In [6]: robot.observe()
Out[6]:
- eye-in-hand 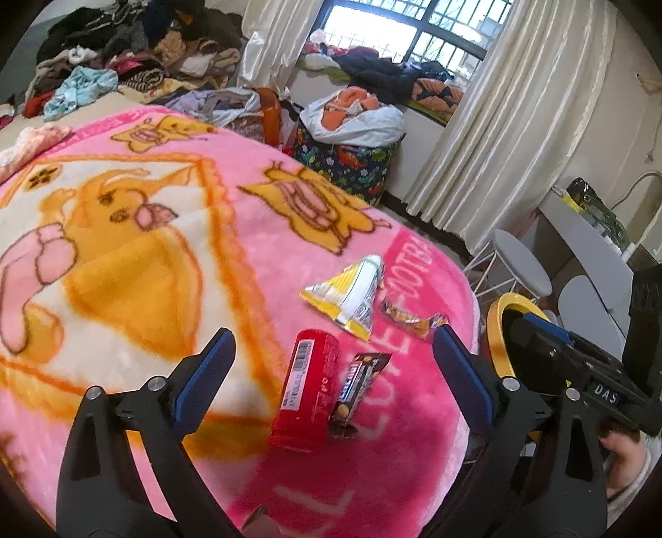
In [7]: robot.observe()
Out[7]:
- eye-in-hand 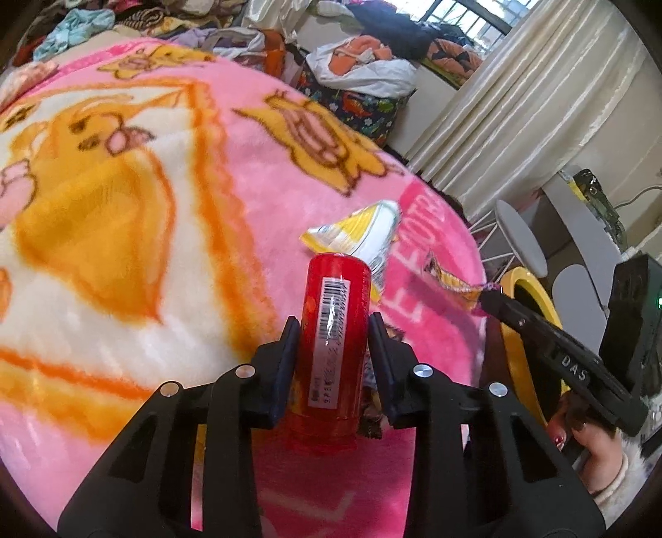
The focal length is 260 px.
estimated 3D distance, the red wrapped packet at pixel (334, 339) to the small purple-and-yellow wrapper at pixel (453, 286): 127 mm.
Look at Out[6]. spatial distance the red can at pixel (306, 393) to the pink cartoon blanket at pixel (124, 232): 235 mm.
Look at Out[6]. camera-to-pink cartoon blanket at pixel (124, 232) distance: 199 mm.
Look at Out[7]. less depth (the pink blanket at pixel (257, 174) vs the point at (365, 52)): The pink blanket at pixel (257, 174).
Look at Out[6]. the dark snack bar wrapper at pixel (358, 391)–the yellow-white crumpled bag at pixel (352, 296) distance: 85 mm.
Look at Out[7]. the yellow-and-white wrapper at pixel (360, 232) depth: 175 mm.
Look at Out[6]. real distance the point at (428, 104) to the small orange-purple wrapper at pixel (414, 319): 1404 mm.
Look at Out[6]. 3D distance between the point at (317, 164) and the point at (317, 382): 1159 mm.
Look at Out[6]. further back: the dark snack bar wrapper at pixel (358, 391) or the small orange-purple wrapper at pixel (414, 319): The small orange-purple wrapper.
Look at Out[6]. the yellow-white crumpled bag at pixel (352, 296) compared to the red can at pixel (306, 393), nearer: The red can.
